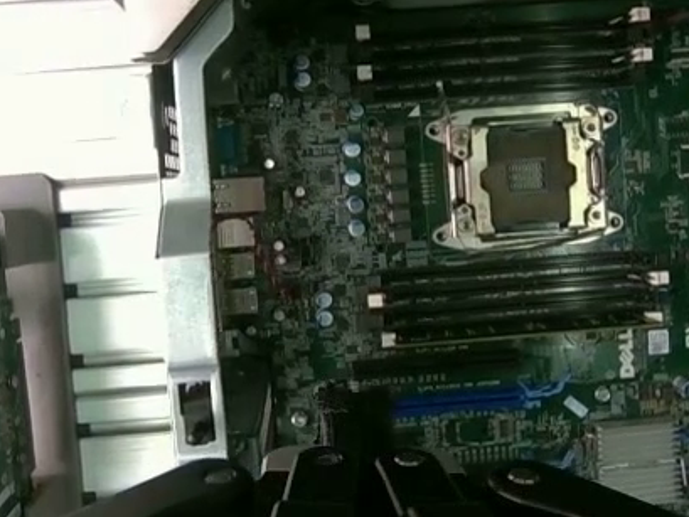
At what distance from the camera does pixel (523, 312) appear? [inches] Round it. Don't use digits.
Fourteen inches.

what is distance of pixel (101, 448) to the camera
[inches] Round it. Don't use digits.
Fifteen inches.

what is distance between pixel (101, 448) and pixel (197, 111)
[inches] Round it. Don't use digits.
Ten inches.

What is the true 3D distance from pixel (523, 312) to pixel (632, 115)? [inches] Round it. Don't use digits.
Five inches.

